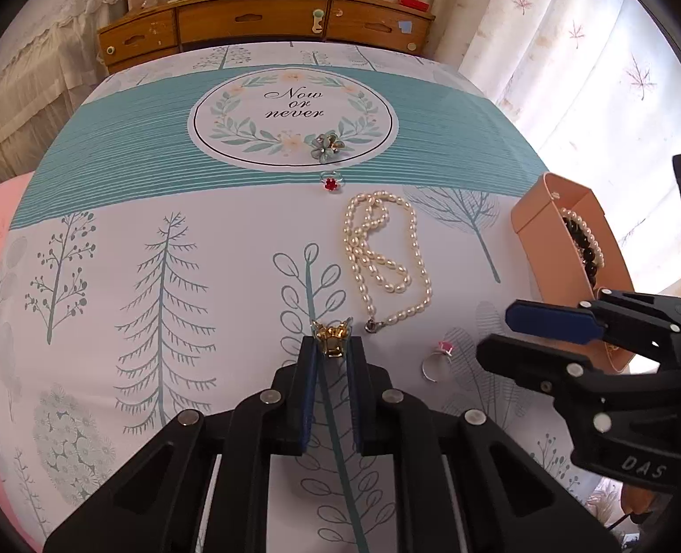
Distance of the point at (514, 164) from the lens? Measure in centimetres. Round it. 25 cm.
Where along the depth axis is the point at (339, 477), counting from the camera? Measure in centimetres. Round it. 10 cm.
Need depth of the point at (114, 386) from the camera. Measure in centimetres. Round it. 10 cm.
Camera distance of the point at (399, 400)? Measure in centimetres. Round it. 8 cm.
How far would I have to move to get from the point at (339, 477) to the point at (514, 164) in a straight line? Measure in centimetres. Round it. 34 cm.
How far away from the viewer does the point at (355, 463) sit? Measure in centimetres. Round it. 11 cm.
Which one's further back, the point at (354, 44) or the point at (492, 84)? The point at (354, 44).
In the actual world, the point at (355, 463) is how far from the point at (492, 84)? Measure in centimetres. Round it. 76 cm.
